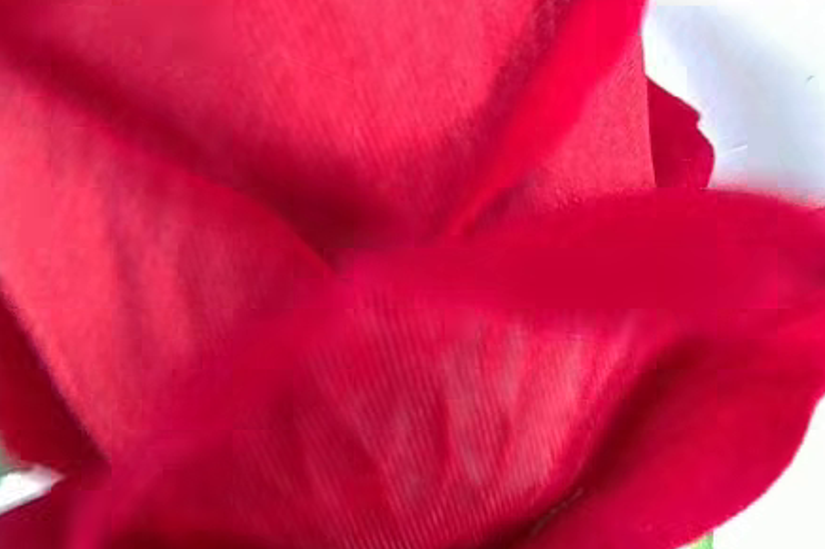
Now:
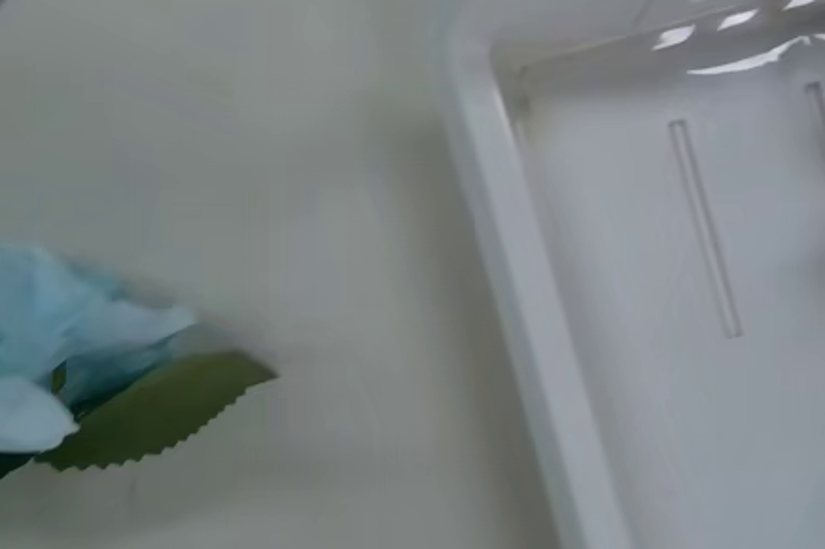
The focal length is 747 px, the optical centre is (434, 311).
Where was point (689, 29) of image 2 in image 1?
out of view
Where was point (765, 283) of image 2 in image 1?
out of view
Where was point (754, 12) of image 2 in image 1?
out of view
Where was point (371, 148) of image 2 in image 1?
out of view
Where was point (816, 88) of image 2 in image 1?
out of view
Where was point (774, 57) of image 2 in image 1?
out of view
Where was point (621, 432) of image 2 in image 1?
out of view
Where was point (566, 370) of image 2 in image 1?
out of view
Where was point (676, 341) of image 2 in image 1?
out of view
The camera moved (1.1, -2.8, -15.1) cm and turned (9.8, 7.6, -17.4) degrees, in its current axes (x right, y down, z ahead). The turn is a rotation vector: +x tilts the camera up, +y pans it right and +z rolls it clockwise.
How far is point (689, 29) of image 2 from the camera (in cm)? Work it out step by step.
In image 1: out of view, so can't triangulate
Depth by eye ≈ 23.9 cm
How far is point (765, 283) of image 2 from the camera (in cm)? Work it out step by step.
In image 1: out of view, so can't triangulate
Depth by eye ≈ 24.7 cm
